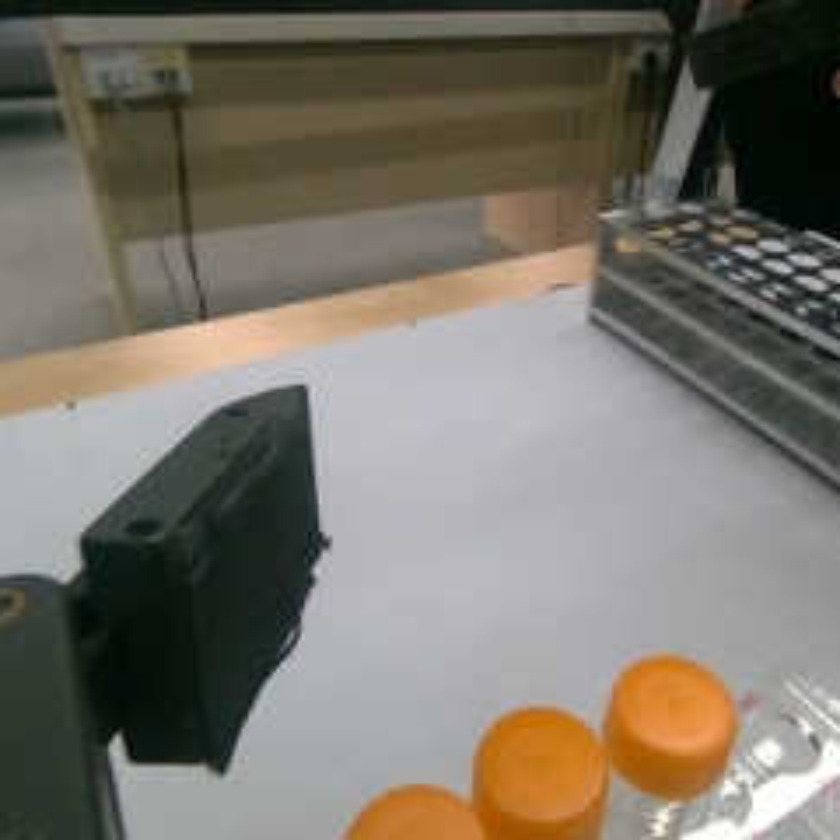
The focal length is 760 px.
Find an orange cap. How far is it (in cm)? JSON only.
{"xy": [537, 761], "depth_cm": 11.4}
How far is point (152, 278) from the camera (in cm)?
174.5
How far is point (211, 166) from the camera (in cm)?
147.8
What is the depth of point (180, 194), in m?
1.406
